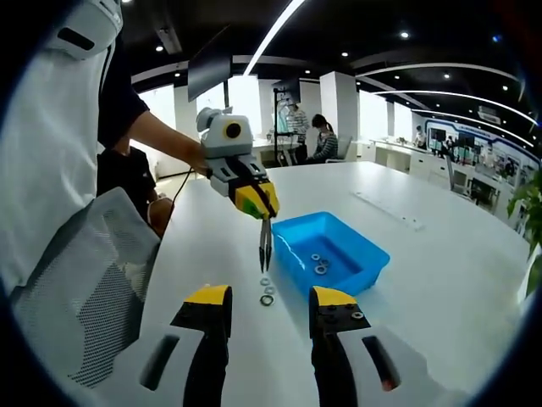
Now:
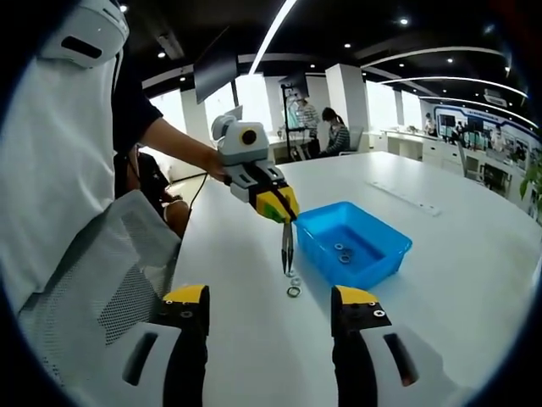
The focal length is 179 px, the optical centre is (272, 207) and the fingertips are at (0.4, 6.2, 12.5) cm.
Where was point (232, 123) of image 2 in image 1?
[217, 115]
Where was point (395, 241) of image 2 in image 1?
[374, 255]
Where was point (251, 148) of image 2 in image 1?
[235, 142]
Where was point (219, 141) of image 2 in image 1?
[203, 133]
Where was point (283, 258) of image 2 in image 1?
[261, 256]
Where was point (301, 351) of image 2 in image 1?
[272, 359]
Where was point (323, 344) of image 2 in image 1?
[297, 353]
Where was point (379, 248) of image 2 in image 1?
[357, 261]
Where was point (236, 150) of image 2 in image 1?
[219, 143]
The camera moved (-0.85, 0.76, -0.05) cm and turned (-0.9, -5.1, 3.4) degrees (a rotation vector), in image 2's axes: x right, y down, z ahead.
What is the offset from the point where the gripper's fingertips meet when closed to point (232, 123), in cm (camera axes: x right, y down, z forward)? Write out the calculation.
Match in image 1: (217, 115)
Lens distortion: too large to triangulate
Estimated depth ≈ 23.4 cm
Right of the camera ≈ -5.8 cm
Down from the camera ≈ -12.1 cm
Offset = (right, down, depth) − fingertips = (-5.8, -12.1, 23.4) − (0.4, 6.2, 12.5) = (-6.2, -18.3, 10.9) cm
Between the fingers? no
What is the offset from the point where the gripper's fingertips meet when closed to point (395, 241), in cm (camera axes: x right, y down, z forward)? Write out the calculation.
Match in image 1: (374, 255)
Lens distortion: too large to triangulate
Estimated depth ≈ 21.4 cm
Right of the camera ≈ 18.1 cm
Down from the camera ≈ 5.0 cm
Offset = (right, down, depth) − fingertips = (18.1, 5.0, 21.4) − (0.4, 6.2, 12.5) = (17.7, -1.2, 8.9) cm
Between the fingers? no
